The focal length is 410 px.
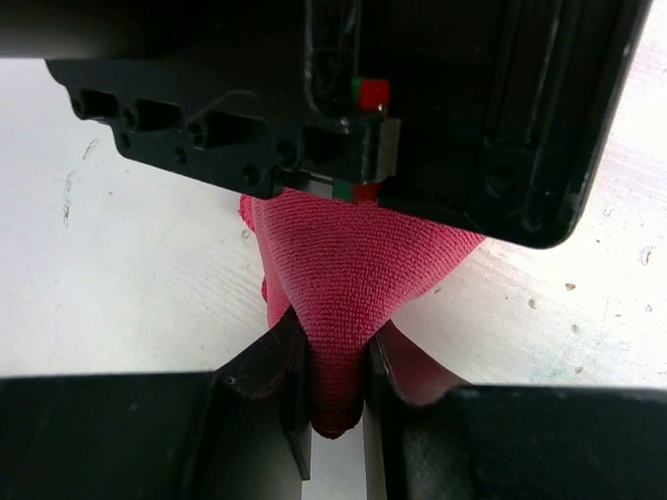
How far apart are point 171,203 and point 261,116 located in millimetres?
147

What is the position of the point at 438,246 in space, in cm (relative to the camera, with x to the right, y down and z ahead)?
(2.7, -0.3, 11.5)

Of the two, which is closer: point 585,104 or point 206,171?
point 585,104

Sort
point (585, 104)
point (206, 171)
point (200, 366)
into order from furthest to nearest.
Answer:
point (200, 366)
point (206, 171)
point (585, 104)

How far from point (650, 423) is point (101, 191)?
225 millimetres

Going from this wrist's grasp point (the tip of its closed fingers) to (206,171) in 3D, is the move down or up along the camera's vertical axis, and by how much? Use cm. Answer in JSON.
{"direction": "up", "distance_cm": 3.5}

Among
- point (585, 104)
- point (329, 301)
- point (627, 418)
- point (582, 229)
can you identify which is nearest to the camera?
point (627, 418)

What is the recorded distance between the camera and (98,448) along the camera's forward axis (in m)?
0.030

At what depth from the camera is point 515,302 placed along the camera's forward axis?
6.34 inches

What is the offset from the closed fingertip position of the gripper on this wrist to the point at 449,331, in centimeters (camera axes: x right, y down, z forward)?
(4.5, 1.2, 1.6)

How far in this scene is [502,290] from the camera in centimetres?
16.2

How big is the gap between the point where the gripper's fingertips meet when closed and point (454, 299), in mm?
50

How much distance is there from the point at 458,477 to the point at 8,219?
258 mm

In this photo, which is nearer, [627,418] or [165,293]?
[627,418]

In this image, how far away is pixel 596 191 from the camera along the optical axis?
0.157 m

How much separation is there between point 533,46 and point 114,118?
0.084 metres

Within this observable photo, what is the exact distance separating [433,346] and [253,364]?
9.9cm

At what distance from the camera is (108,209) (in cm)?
19.9

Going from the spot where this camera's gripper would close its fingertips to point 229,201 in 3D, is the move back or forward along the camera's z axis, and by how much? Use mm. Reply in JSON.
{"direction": "forward", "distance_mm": 37}

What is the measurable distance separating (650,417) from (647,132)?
0.540 feet

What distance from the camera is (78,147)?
20.4 cm

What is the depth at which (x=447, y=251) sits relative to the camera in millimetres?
117

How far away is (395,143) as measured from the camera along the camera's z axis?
6.6 cm

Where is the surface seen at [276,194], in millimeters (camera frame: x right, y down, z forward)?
(-12, -11, 75)

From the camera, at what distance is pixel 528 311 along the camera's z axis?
16.0 centimetres

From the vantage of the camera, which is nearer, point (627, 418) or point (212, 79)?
point (627, 418)

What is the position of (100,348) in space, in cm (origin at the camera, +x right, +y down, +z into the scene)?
(-11.6, 4.4, 19.6)
